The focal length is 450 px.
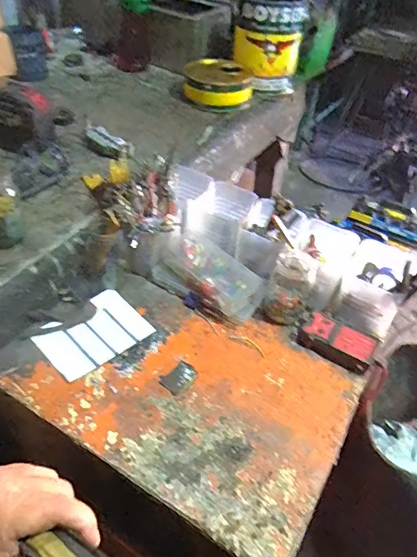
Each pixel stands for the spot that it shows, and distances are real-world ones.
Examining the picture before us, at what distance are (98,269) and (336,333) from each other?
1.209 ft

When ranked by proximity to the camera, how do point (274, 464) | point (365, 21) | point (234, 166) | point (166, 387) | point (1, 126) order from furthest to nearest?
1. point (365, 21)
2. point (234, 166)
3. point (1, 126)
4. point (166, 387)
5. point (274, 464)

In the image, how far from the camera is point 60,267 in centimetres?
66.0

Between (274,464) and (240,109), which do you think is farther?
(240,109)

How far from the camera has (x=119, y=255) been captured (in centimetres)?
67.9

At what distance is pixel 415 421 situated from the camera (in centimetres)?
90.1

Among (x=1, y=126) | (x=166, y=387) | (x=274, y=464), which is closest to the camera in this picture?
(x=274, y=464)

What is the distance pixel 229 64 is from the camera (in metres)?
1.111

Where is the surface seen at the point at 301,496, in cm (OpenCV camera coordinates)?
(10.3, 24.2, 49.5)

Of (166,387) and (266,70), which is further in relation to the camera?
(266,70)

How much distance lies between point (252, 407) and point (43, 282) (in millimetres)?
343

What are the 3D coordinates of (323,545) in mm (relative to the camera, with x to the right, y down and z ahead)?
(234, 542, 904)

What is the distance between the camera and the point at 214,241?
728mm

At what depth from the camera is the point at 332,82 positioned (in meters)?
1.970

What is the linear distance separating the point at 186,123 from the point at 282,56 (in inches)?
12.35

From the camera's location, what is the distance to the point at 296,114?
48.37 inches

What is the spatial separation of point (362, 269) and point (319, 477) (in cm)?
33.7

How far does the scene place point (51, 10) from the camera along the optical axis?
122.6 cm

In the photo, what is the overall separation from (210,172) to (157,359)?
49.3 cm

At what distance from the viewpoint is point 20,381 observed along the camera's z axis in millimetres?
575

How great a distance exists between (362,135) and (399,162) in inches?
9.61

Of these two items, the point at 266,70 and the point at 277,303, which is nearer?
the point at 277,303

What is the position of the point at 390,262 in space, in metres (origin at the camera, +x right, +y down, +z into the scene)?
(0.285, -0.026, 0.699)
